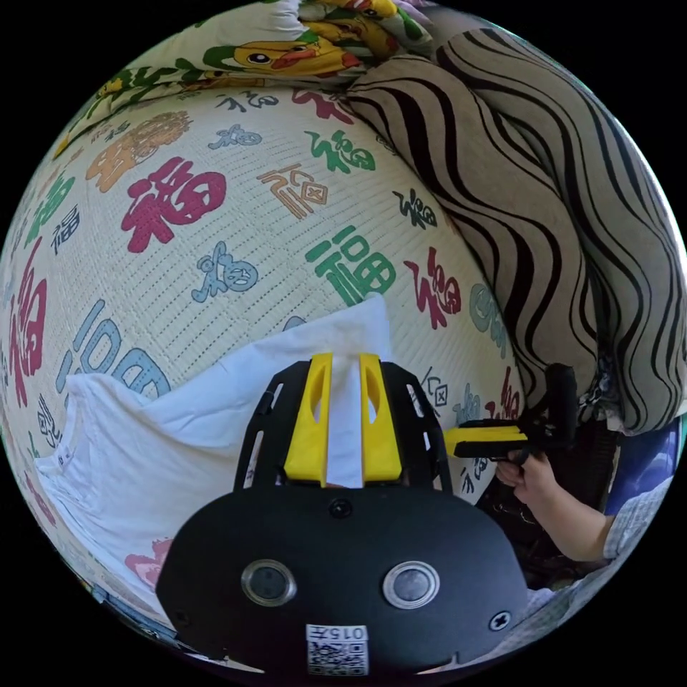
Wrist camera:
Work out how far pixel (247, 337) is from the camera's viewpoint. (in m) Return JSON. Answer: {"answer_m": 0.167}
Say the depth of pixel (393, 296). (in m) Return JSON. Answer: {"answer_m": 0.240}
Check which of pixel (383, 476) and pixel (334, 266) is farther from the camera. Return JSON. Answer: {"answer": "pixel (334, 266)"}
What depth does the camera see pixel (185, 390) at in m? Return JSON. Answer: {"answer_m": 0.132}
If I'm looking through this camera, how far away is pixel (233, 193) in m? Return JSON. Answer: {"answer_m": 0.159}
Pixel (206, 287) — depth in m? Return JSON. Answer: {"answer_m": 0.151}
